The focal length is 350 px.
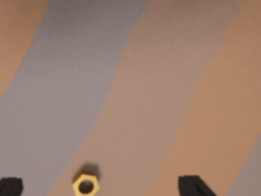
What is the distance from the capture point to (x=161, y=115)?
8.14 inches

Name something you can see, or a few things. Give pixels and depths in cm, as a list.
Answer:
- nut (85,191): 20.1 cm

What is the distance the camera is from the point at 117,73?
19.5 cm

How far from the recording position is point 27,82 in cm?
18.3

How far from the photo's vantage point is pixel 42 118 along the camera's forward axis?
0.621 ft
